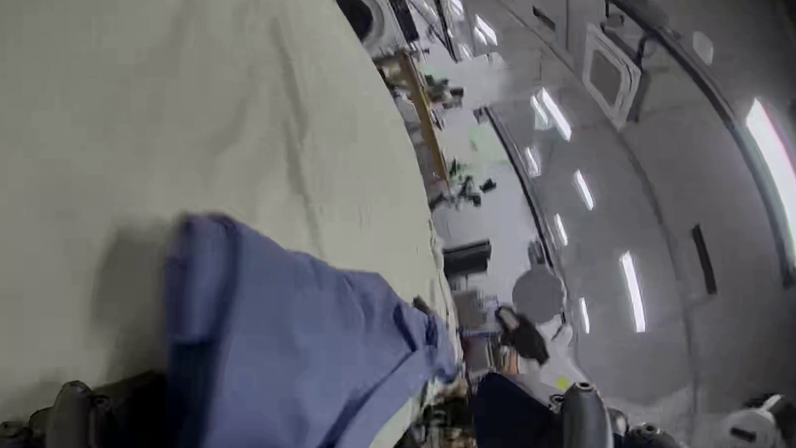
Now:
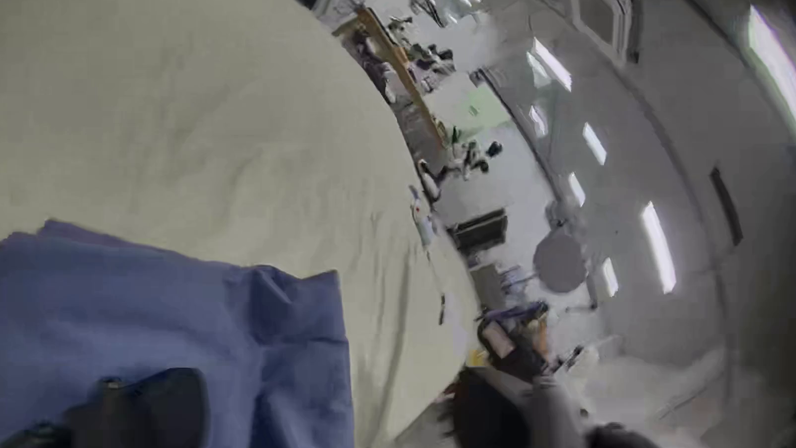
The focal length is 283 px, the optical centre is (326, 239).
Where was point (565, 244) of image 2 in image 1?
[546, 278]
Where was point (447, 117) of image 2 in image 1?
[449, 150]
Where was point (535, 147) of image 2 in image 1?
[527, 187]
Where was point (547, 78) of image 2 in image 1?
[547, 124]
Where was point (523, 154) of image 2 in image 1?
[515, 192]
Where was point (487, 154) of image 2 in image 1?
[481, 188]
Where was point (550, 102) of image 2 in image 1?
[546, 147]
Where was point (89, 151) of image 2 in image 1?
[342, 200]
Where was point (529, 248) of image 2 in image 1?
[509, 279]
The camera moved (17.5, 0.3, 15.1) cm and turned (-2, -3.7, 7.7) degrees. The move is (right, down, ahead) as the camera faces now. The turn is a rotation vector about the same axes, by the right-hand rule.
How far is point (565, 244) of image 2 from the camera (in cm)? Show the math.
Match in image 1: (546, 278)
Lens distortion: too large to triangulate
Depth by eye ≈ 285.7 cm
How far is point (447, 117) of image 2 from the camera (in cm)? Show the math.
Match in image 1: (449, 150)
Lens distortion: too large to triangulate
Depth by eye ≈ 484.2 cm
